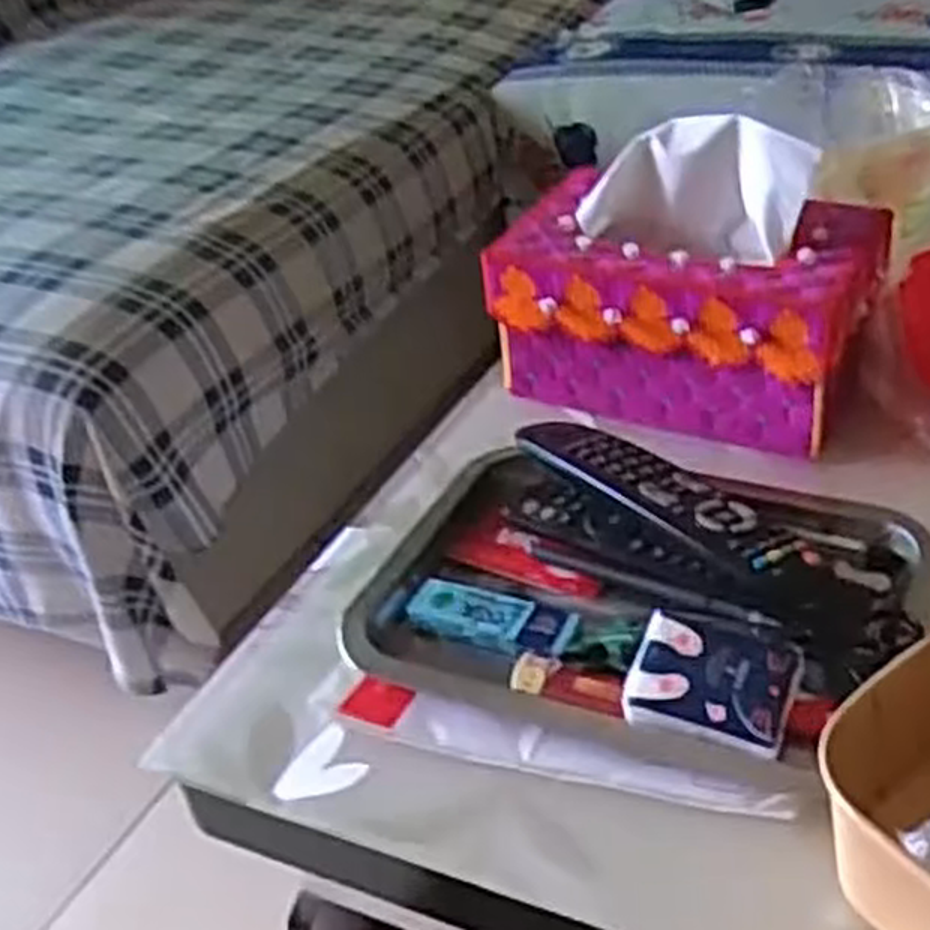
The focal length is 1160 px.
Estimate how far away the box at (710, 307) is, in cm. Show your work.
Edge pixels: (480, 263), (888, 263)
Actual size across the view ≈ 24.0 cm
Apparent size = 888 - 480 = 408 px
Depth = focal length * actual size / apparent size = 1160 * 24.0 / 408 = 68.2 cm
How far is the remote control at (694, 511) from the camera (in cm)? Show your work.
Edge pixels: (535, 422), (825, 596)
Actual size across the view ≈ 16.6 cm
Apparent size = sqrt((825 - 535)^2 + (596 - 422)^2) = 338 px
Depth = focal length * actual size / apparent size = 1160 * 16.6 / 338 = 57.0 cm
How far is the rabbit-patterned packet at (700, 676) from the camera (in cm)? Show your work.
Edge pixels: (632, 661), (792, 703)
Actual size across the view ≈ 6.8 cm
Apparent size = sqrt((792 - 632)^2 + (703 - 661)^2) = 165 px
Depth = focal length * actual size / apparent size = 1160 * 6.8 / 165 = 47.8 cm
